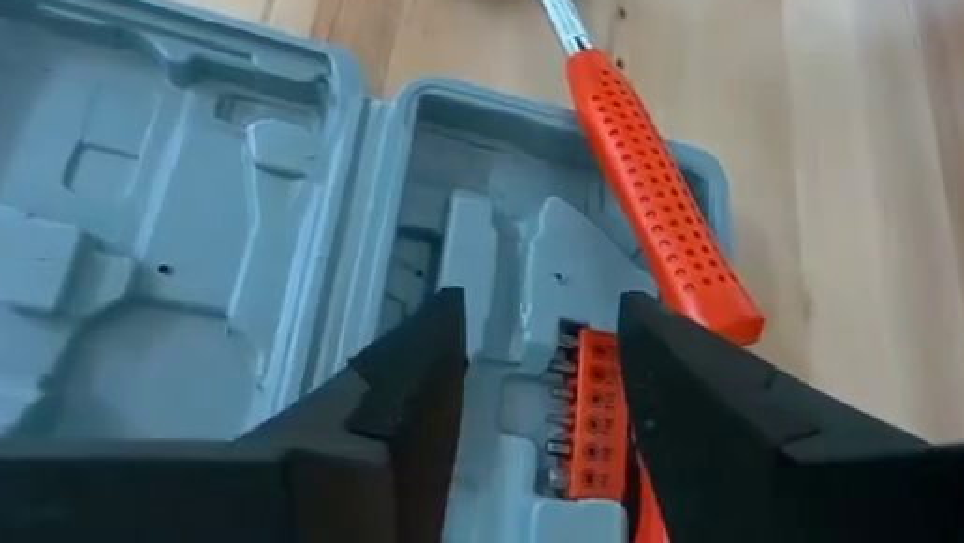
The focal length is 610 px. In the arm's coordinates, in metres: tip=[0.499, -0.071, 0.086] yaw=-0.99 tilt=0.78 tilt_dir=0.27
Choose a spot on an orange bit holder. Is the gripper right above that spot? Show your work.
Orange bit holder: pixel (588, 420)
Spot straight below the gripper: (437, 373)
Gap right in the picture ≈ 0.041 m
Gap up in the picture ≈ -0.014 m
Picture right, in the arm's axes = (cos(yaw), sin(yaw)) = (cos(-0.99), sin(-0.99)) = (0.549, -0.836)
Picture up, in the arm's axes = (-sin(yaw), cos(yaw)) = (0.836, 0.549)
Move = gap right * picture right + gap up * picture up = 0.041 * (0.549, -0.836) + (-0.014) * (0.836, 0.549) = (0.011, -0.042) m
Goal = tip + move = (0.499, -0.071) + (0.011, -0.042) = (0.510, -0.113) m
Distance to move = sqrt(0.011^2 + (-0.042)^2) = 0.043 m
Lined up (within 0.02 m)? 0.043 >= 0.02, so no
